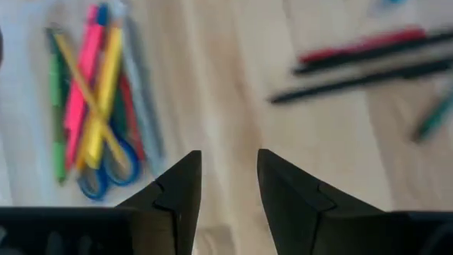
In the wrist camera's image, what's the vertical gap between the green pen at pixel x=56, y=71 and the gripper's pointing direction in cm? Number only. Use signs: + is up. 1.2
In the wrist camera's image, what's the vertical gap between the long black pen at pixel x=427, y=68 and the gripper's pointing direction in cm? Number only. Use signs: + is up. 2.8
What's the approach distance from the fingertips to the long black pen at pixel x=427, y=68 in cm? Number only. 8.9
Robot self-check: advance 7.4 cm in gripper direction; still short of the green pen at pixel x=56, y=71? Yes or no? Yes
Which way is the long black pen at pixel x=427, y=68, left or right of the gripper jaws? right
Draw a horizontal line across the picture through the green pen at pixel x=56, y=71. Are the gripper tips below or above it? Below
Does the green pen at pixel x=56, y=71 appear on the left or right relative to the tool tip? left
